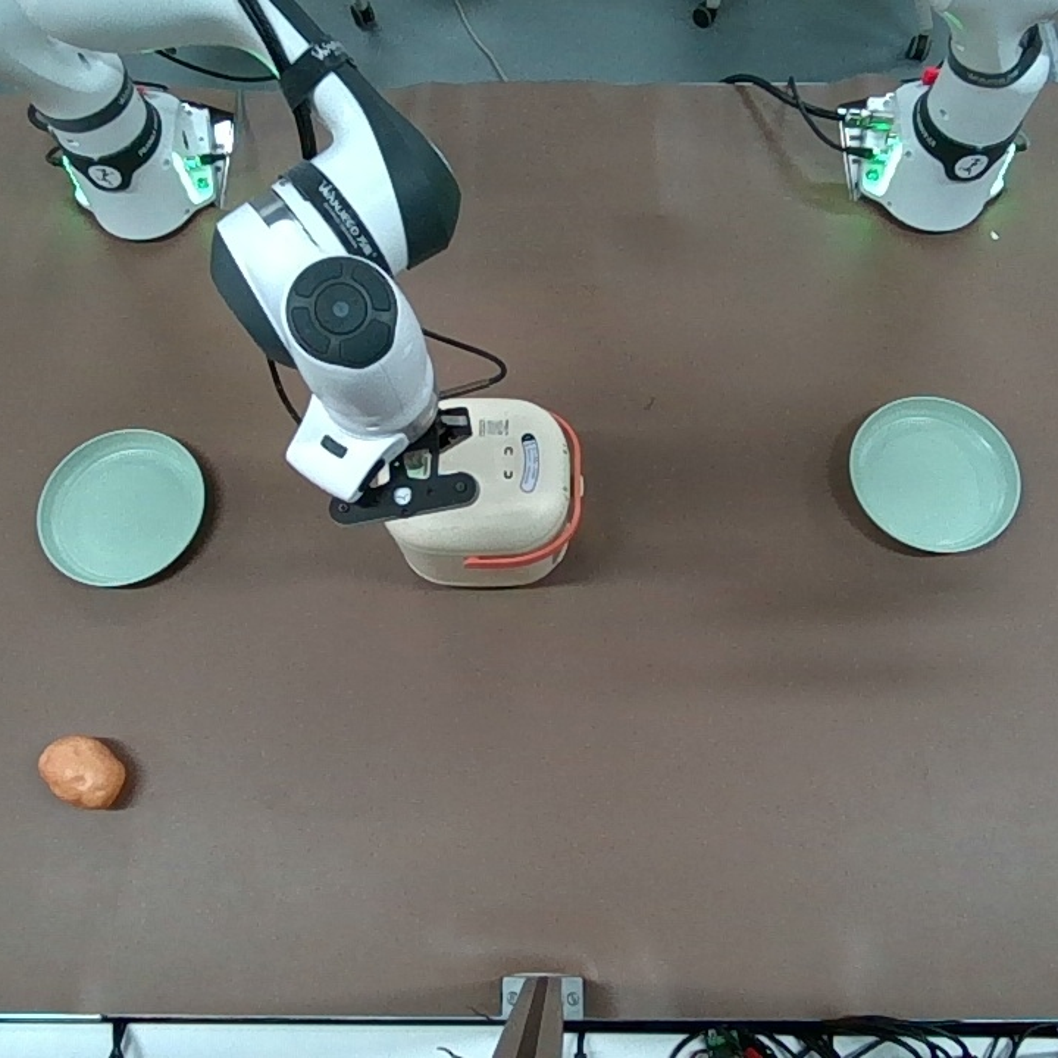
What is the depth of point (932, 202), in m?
1.238
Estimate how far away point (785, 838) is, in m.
1.012
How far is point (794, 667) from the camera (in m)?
1.077
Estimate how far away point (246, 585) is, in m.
1.127
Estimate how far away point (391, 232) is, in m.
0.653
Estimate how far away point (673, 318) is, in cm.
123.8
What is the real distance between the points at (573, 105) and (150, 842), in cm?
108.4
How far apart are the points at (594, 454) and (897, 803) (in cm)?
51.4
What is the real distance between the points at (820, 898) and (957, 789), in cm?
18.8
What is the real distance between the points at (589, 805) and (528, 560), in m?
0.277
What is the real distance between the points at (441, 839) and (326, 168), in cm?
68.7
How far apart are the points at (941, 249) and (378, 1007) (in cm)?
112.8
